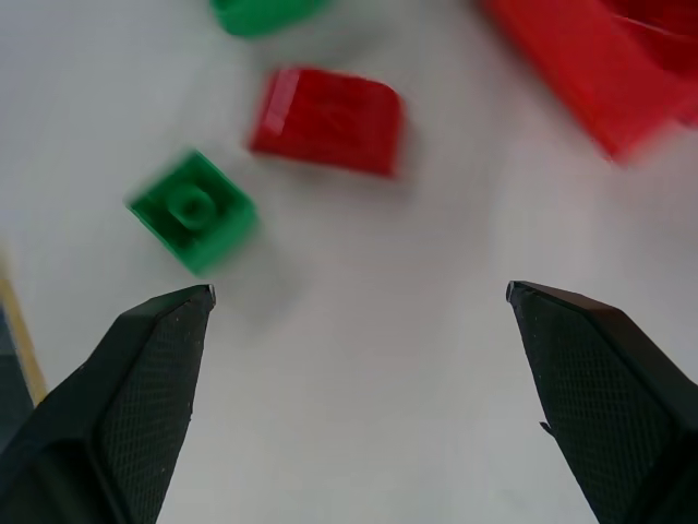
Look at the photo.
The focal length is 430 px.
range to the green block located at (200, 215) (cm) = 16
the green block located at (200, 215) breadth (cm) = 4
